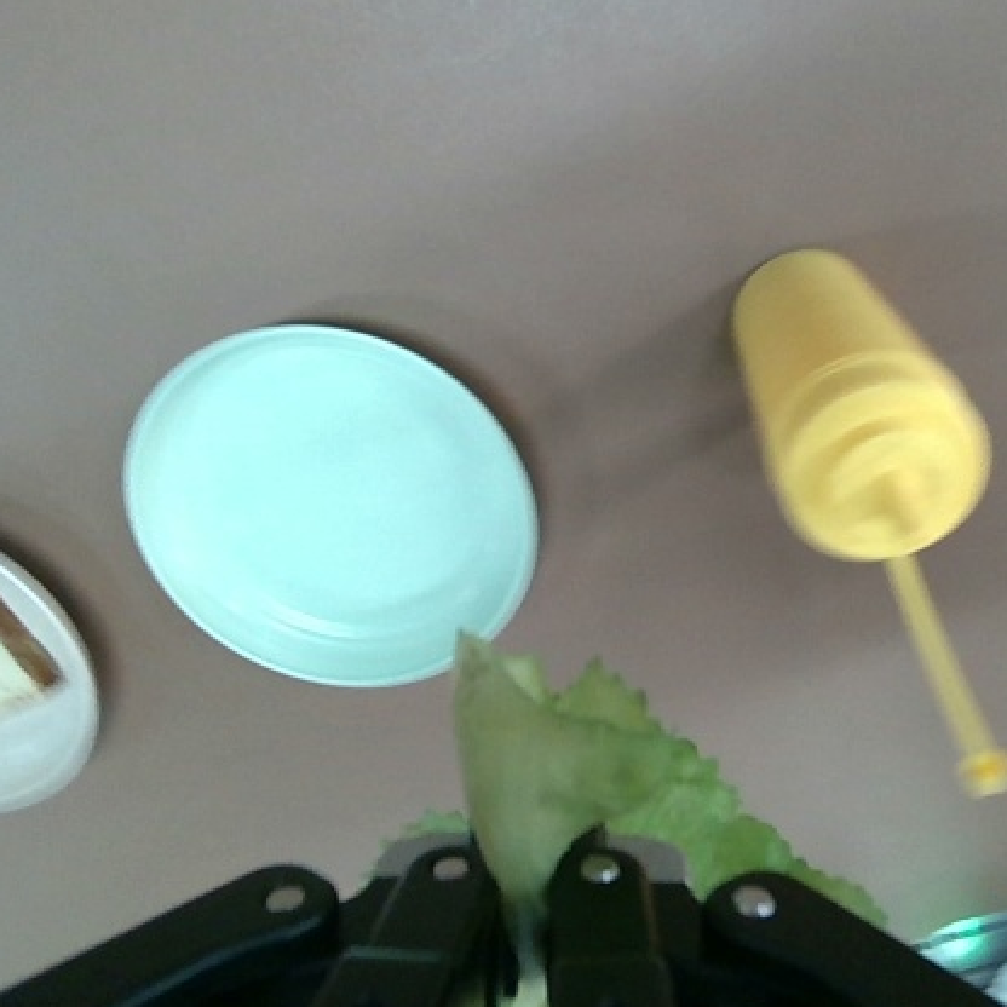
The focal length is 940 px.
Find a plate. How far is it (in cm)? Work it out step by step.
Position in the image: (332, 502)
Opposite edges: (127, 504), (533, 504)
Size in the image = 533 - 127 = 406 px
Physical size: about 20.0 cm
Depth = focal length * physical size / size in the image = 940 * 20.0 / 406 = 46.3 cm
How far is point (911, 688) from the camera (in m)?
0.53
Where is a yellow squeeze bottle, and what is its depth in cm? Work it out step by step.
Position in the image: (877, 449)
Opposite edges: (841, 556), (988, 458)
Size in the image = sqrt((988 - 841)^2 + (556 - 458)^2) = 177 px
Physical size: about 5.3 cm
Depth = focal length * physical size / size in the image = 940 * 5.3 / 177 = 28.1 cm
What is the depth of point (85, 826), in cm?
58.4
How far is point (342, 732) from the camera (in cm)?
54.8
